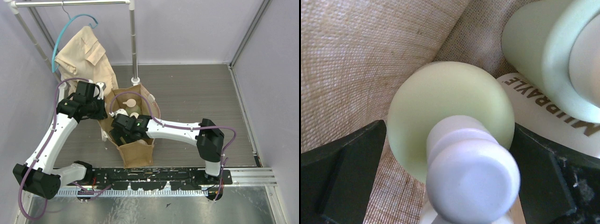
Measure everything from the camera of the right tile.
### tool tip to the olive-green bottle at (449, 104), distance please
5.0 centimeters.

